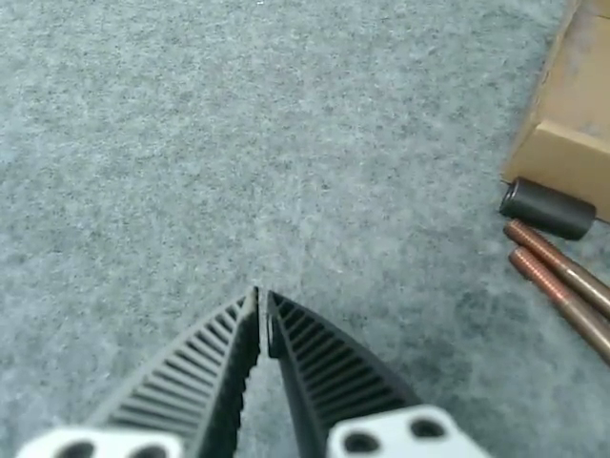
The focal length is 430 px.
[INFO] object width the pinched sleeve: can't see any pinched sleeve
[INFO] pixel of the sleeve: x=548, y=206
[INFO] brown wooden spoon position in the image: brown wooden spoon not found
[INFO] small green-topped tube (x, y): no small green-topped tube visible
